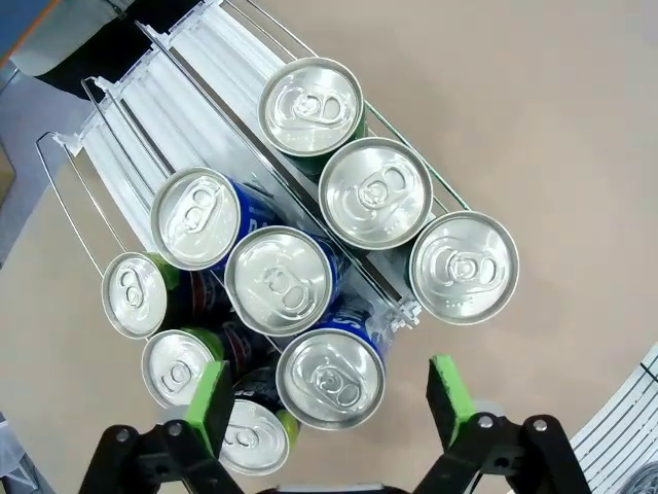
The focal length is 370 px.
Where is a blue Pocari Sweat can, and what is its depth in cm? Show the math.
Location: (284, 273)
Endpoints: (227, 261), (332, 301)
Size in the image = sqrt((332 - 227)**2 + (301 - 261)**2) = 112 px
Physical size ~ 5.3 cm
Depth = focal length * physical size / size in the image = 370 * 5.3 / 112 = 17.5 cm
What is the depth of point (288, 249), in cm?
17.0
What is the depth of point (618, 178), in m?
0.28
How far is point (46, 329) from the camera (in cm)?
35.0
